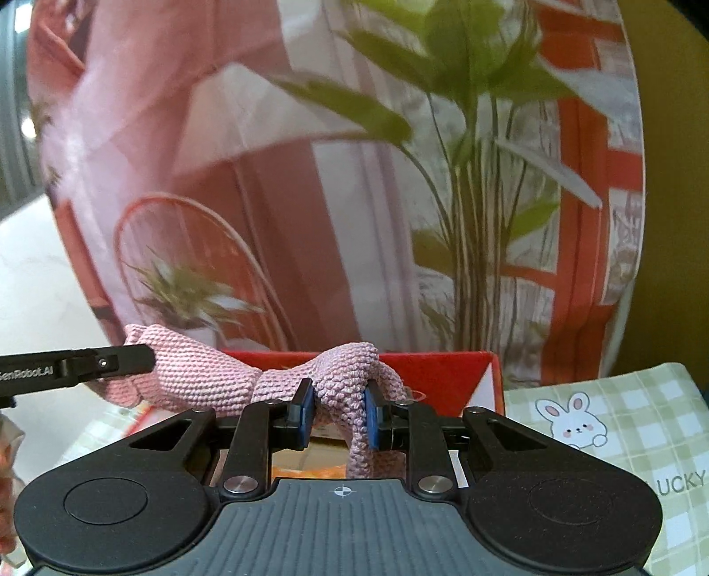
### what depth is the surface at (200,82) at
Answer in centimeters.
It's 33.6 centimeters away.

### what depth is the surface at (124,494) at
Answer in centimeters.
It's 4.5 centimeters away.

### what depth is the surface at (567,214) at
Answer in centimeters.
It's 30.4 centimeters away.

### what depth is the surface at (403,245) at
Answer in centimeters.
It's 40.5 centimeters away.

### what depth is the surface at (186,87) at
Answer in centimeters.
It's 34.5 centimeters away.

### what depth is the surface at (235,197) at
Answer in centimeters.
It's 41.2 centimeters away.

